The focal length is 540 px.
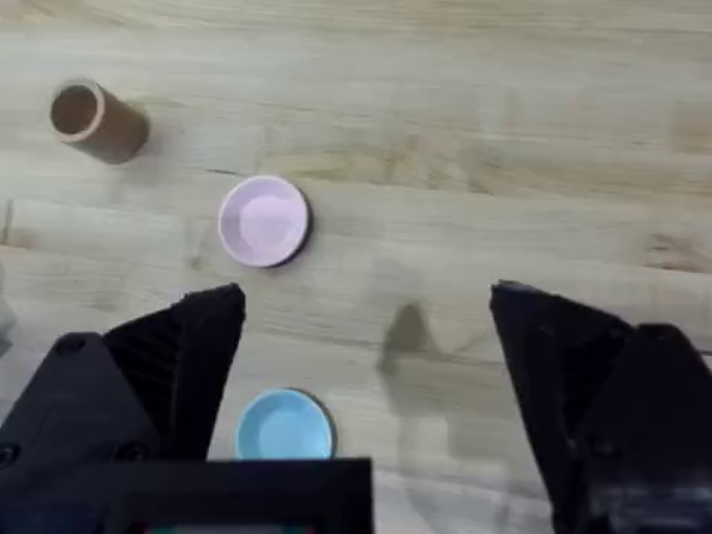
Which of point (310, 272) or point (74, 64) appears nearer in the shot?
point (310, 272)

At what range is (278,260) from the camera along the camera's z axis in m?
0.451

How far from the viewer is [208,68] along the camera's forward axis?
1.648 ft

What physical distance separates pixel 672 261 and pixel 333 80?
31.2cm

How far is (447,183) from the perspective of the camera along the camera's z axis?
0.444 meters

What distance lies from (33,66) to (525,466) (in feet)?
1.918

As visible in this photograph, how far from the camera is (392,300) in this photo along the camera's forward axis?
0.440m

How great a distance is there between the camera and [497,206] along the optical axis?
433mm

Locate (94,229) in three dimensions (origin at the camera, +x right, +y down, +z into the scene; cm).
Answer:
(-24.1, -3.5, 50.4)

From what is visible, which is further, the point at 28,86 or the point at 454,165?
the point at 28,86

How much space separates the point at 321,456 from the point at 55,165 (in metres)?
0.369

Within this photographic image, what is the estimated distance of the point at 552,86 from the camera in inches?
17.22

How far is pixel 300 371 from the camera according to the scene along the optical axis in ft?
1.468

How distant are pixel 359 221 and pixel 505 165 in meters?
0.127

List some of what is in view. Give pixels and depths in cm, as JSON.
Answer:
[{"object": "plate", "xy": [266, 220], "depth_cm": 46.5}, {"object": "container", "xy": [98, 122], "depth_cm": 45.1}]

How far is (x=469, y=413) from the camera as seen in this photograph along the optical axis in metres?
0.417

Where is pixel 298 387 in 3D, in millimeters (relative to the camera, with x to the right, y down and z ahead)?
(-47, 99, 446)
